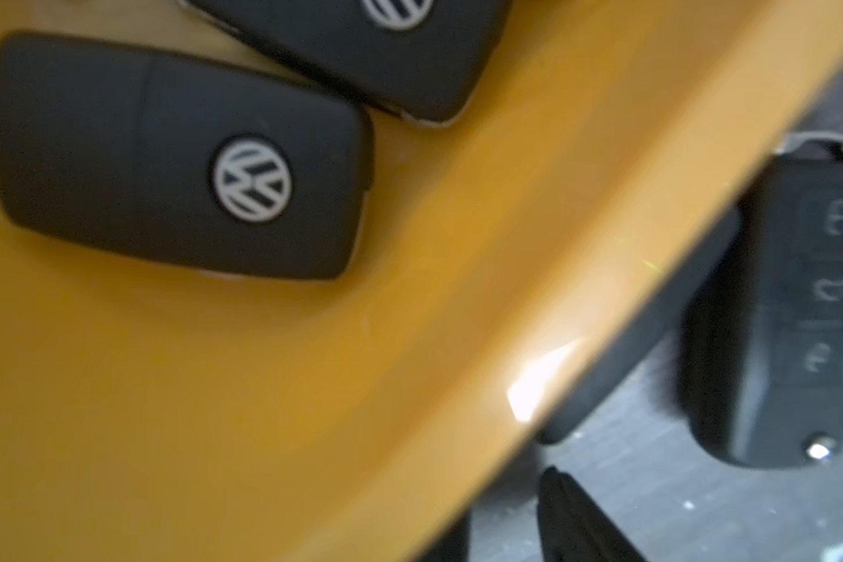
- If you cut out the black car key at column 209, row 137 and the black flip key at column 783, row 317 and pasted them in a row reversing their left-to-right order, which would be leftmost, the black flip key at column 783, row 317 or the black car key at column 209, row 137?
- the black flip key
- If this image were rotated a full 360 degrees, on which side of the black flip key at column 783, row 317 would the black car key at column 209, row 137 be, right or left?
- left
